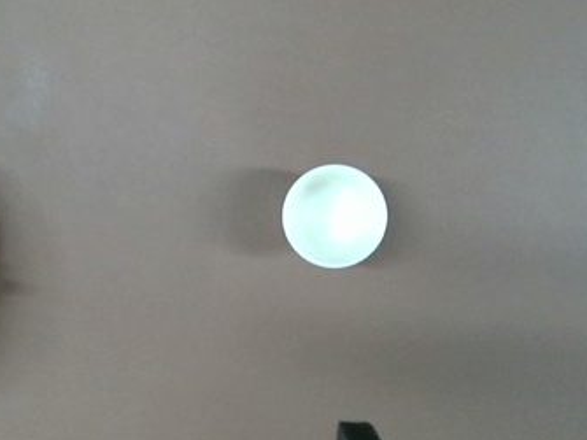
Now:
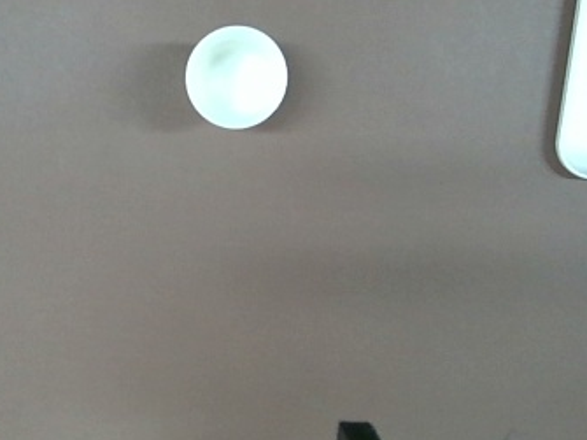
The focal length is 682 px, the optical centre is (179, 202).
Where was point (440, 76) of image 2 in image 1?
[544, 226]
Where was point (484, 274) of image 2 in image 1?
[581, 439]
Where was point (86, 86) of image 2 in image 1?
[179, 202]
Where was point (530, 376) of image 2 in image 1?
out of view
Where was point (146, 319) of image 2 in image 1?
out of view
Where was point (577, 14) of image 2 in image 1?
out of view
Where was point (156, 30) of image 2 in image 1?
[254, 154]
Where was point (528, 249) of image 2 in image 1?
out of view
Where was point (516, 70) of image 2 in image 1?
out of view
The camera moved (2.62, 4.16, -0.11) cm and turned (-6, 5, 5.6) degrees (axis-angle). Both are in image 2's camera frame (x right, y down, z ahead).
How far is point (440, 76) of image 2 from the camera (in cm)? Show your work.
In image 1: (544, 226)
Lens distortion: small
Without the rotation = (544, 226) rotated by (6, -5, -5.6) degrees = (469, 123)
Parallax in y = 123 − 76 = 47 px
Pixels from centre = 123 − 202 = -79 px
Depth = (focal length × move down − pixels from centre × move ahead) ÷ parallax = (682 × 4.16 − (-79) × (-0.11)) ÷ 47 = (2837.12 − 8.69) ÷ 47 = 2828.43 ÷ 47 = 60.2 cm
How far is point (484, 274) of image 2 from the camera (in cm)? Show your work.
In image 1: (581, 439)
Lens distortion: small
Without the rotation = (581, 439) rotated by (6, -5, -5.6) degrees = (511, 319)
Parallax in y = 319 − 274 = 45 px
Pixels from centre = 319 − 202 = 117 px
Depth = (focal length × move down − pixels from centre × move ahead) ÷ parallax = (682 × 4.16 − 117 × (-0.11)) ÷ 45 = (2837.12 − (-12.87)) ÷ 45 = 2849.99 ÷ 45 = 63.3 cm
